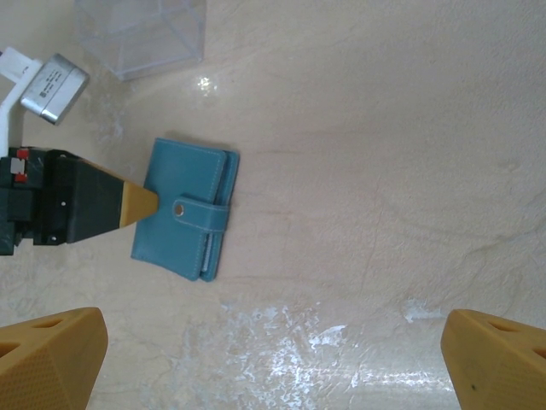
* **the small teal-blue booklet-style card holder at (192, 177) camera range:** 0.262 m
* **side shift to align with the small teal-blue booklet-style card holder:** 0.064 m left
